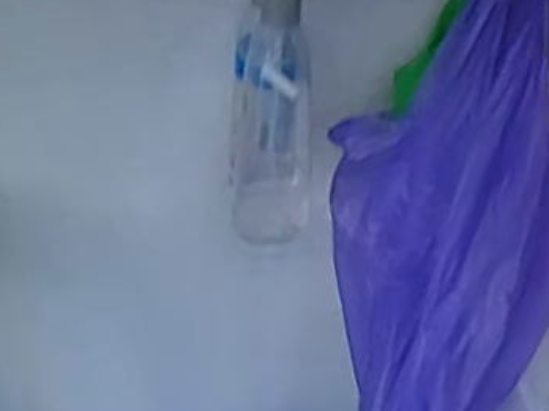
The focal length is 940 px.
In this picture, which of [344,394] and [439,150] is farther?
[344,394]

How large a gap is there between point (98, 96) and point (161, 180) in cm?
10.2

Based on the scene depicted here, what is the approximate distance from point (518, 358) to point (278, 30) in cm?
29.3

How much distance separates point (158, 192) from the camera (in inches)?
32.93

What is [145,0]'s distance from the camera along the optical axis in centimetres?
70.2

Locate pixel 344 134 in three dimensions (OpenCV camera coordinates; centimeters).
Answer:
(5.1, -5.2, 68.8)

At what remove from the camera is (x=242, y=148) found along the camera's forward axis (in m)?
0.724

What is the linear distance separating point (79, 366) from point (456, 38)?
1.741ft

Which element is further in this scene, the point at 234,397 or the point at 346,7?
the point at 234,397

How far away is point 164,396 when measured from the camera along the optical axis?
100.4cm

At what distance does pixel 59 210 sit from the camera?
2.710 ft

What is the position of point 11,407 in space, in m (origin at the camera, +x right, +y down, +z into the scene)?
(-0.270, 0.207, 0.960)

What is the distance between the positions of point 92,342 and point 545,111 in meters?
0.523

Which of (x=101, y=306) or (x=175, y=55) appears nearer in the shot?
(x=175, y=55)

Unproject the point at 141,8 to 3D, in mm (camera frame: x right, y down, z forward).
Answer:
(-101, -149, 708)

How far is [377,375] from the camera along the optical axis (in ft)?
2.376

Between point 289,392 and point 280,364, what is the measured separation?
4.4cm

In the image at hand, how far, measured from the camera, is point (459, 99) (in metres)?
0.636

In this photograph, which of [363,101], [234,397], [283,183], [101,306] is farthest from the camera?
[234,397]

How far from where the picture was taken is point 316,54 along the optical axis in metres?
0.758

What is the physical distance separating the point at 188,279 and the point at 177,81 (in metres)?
0.241

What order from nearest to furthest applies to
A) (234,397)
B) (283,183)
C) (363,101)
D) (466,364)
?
(466,364) → (283,183) → (363,101) → (234,397)

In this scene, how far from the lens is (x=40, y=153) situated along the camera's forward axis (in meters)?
0.786
